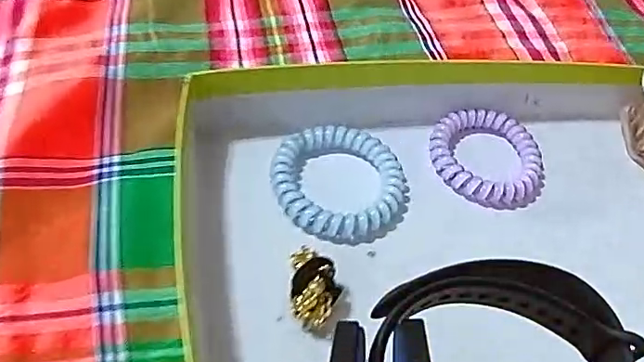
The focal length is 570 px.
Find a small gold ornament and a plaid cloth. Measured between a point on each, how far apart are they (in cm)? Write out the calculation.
Small gold ornament: at (315, 274), depth ~ 18.5 cm
Plaid cloth: at (10, 349), depth ~ 15.9 cm
Gap across the image ~ 10.7 cm
Depth gap = 18.5 - 15.9 = 2.6 cm
Total distance = sqrt(gap across the image**2 + depth gap**2) = sqrt(10.7**2 + 2.6**2) = 11.0 cm
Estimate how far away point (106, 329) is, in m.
0.173
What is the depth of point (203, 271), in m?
0.187
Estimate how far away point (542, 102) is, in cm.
26.6
